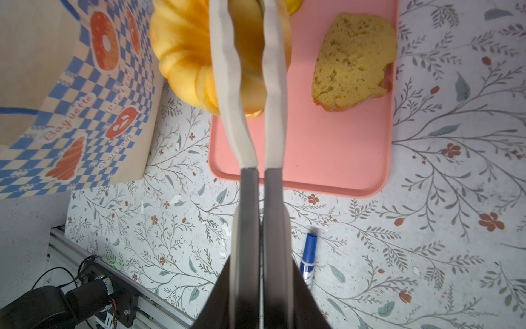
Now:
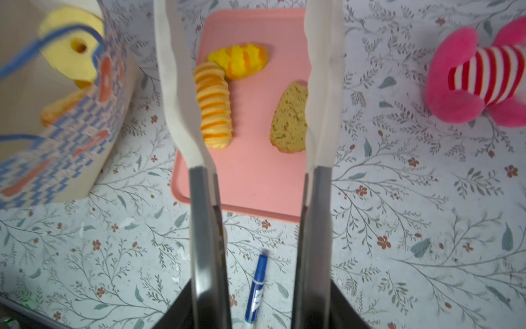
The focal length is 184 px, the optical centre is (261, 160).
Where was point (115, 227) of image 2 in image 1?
[167, 204]
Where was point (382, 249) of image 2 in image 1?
[488, 231]
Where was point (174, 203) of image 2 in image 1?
[214, 180]
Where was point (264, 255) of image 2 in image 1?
[312, 234]
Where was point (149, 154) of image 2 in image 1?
[187, 133]
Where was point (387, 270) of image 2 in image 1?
[496, 260]
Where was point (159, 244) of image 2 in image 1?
[204, 219]
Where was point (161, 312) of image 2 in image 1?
[212, 284]
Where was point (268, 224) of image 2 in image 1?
[315, 200]
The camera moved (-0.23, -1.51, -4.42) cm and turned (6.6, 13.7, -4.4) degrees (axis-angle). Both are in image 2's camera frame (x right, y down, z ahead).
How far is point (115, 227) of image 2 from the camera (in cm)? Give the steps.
Same point in image 1: (167, 204)
Lens distortion: small
With the camera's turn undone = (167, 204) rotated by (-6.6, -13.7, 4.4) degrees = (92, 227)
Parallax in x = 92 − 115 = -23 px
Pixels from centre = 92 − 261 = -169 px
Depth = (focal length × move right − pixels from centre × move ahead) / parallax = (184 × (-0.23) − (-169) × (-4.42)) / (-23) = (-42.32 − 746.98) / (-23) = -789.3 / (-23) = 34.3 cm
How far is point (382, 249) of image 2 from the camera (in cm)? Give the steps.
Same point in image 1: (488, 231)
Lens distortion: small
With the camera's turn undone = (488, 231) rotated by (-6.6, -13.7, 4.4) degrees = (403, 251)
Parallax in x = 403 − 382 = 21 px
Pixels from centre = 403 − 261 = 142 px
Depth = (focal length × move right − pixels from centre × move ahead) / parallax = (184 × (-0.23) − 142 × (-4.42)) / 21 = (-42.32 − (-627.64)) / 21 = 585.32 / 21 = 27.9 cm
